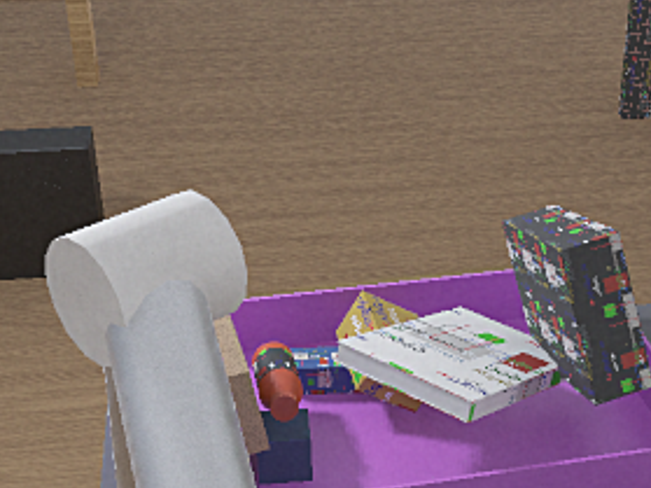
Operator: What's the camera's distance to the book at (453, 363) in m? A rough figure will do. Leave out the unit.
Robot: 1.3
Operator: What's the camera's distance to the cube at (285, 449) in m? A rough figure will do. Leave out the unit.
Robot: 1.3
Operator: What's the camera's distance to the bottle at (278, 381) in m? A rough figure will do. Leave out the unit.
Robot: 1.3
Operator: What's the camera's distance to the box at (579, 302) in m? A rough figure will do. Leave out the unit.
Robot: 1.2
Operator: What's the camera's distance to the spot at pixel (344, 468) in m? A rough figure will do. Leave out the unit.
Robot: 1.3
